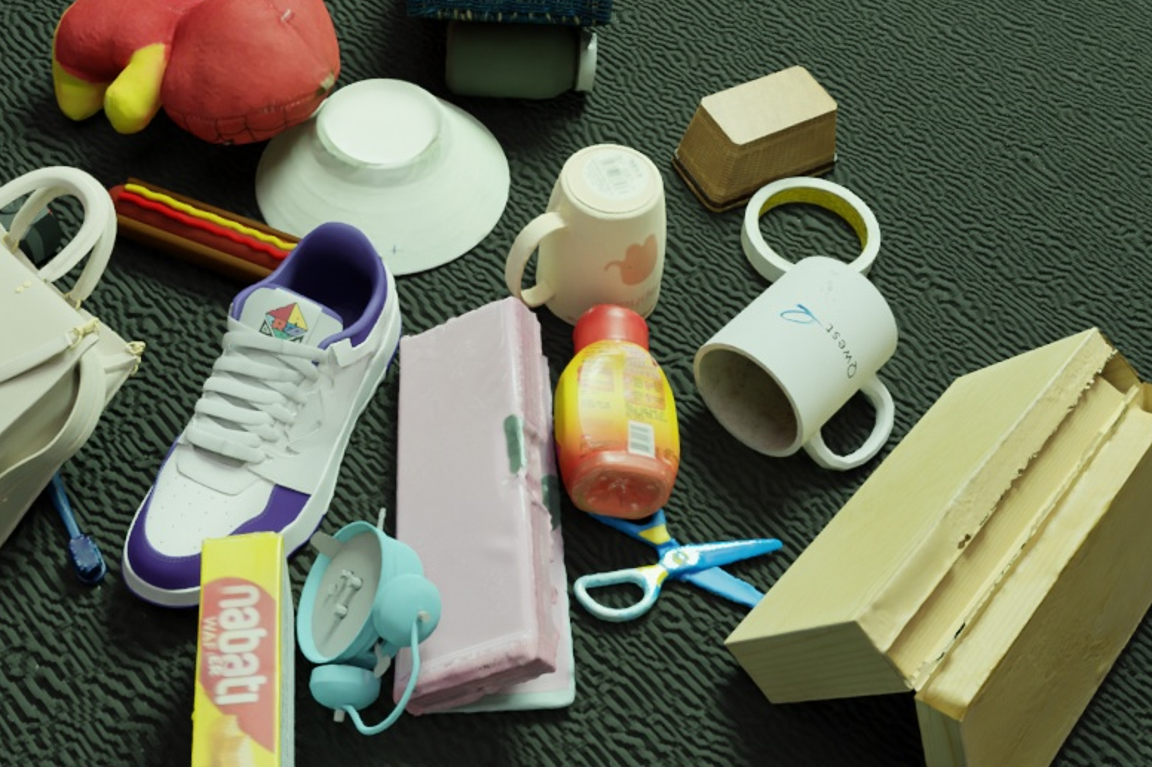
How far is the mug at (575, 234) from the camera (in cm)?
86.7
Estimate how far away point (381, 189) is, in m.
0.904
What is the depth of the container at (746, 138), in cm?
97.3
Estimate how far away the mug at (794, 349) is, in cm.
83.7
